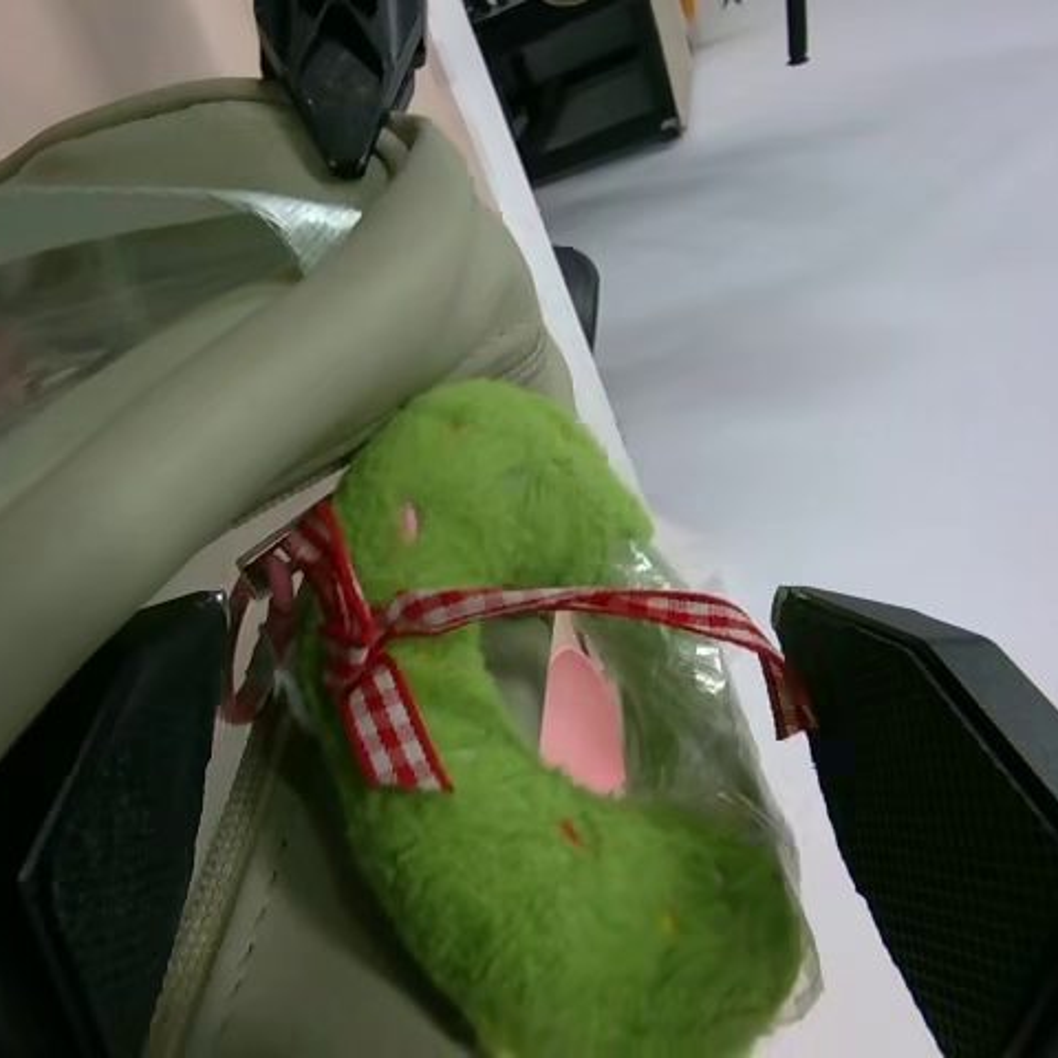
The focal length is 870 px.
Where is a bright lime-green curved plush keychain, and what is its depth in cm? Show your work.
Location: (552, 814)
Edge pixels: (371, 887), (735, 605)
Size in pixels = √((735 - 371)² + (887 - 605)²) = 460 px
True size ≈ 4.8 cm
Distance from the camera = focal length × true size / size in pixels = 870 × 4.8 / 460 = 9.1 cm
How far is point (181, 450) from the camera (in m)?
0.071
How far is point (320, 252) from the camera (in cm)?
11.1
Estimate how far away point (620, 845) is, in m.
0.088
